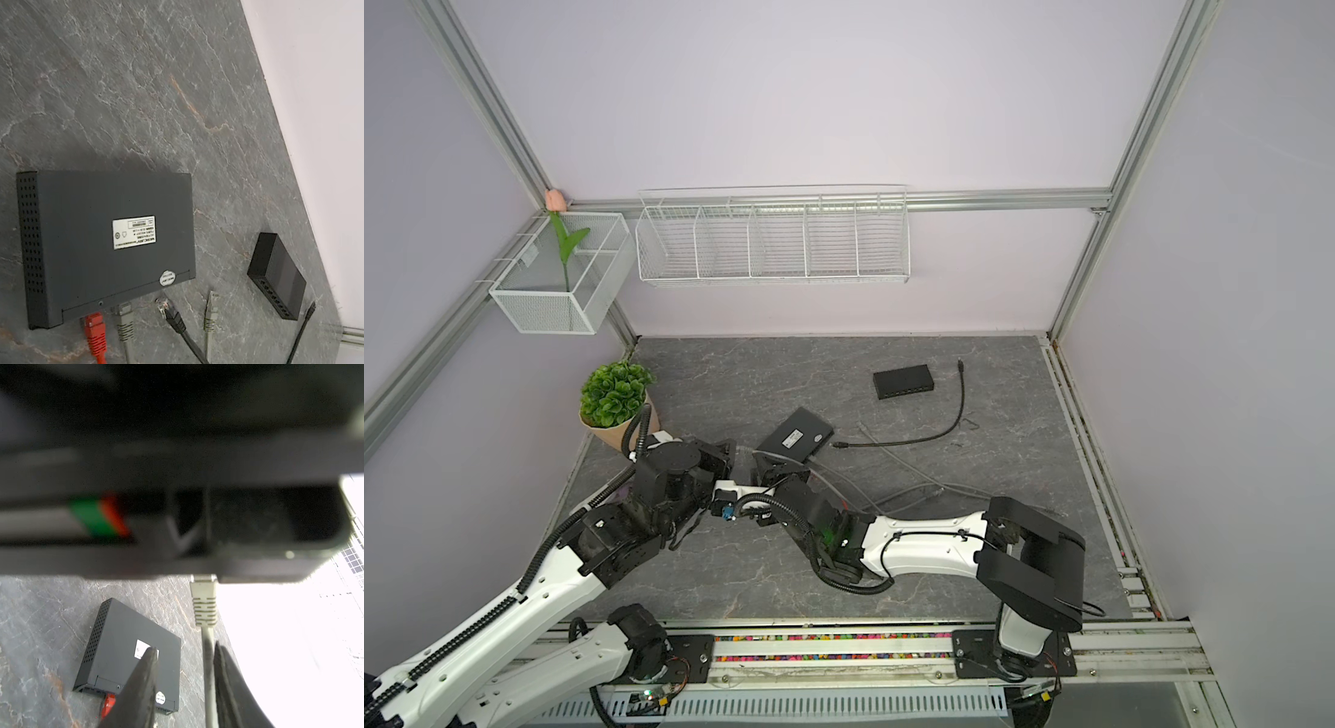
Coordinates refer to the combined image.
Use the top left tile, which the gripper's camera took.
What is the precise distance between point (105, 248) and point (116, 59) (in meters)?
0.158

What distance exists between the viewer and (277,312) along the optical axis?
0.567m

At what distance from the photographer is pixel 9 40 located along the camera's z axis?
0.941 feet

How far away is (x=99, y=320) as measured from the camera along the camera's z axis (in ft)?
0.994

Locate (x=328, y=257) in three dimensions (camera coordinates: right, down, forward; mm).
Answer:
(319, 152, 769)

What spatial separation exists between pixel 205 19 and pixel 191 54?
5.4 cm

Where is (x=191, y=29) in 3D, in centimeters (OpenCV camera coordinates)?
(1.5, -15.6, 44.0)

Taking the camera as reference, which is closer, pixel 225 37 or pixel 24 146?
pixel 24 146

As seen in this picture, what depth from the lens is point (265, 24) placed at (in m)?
0.559

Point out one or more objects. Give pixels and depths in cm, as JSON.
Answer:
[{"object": "switch", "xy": [108, 238], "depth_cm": 30.4}]

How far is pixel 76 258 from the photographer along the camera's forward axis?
0.925 ft

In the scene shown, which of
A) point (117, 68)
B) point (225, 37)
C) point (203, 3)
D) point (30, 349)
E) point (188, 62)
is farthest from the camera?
point (225, 37)

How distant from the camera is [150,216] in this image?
13.37 inches

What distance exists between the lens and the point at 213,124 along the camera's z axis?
46.4cm

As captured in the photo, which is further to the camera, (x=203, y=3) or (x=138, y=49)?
(x=203, y=3)

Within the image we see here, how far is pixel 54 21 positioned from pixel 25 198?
12.9 cm

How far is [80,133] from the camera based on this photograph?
0.323m

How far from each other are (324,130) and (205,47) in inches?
10.24
